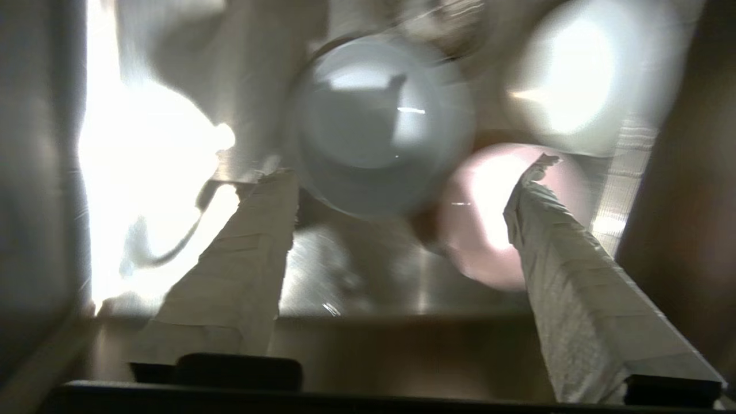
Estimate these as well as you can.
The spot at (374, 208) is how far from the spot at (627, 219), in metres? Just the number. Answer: 0.261
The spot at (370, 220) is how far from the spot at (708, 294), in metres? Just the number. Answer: 0.290
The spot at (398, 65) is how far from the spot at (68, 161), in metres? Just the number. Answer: 0.252
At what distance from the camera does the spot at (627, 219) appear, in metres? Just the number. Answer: 0.371
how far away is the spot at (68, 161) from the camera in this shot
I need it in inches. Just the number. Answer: 10.0
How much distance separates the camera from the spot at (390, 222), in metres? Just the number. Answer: 0.329
